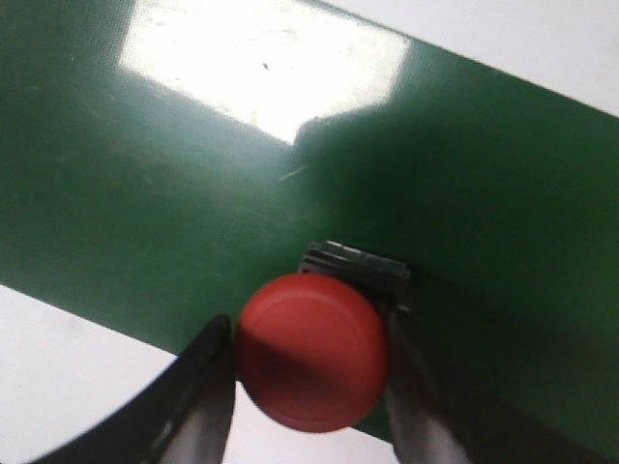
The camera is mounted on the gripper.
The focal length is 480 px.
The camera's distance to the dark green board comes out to 18.9 cm.
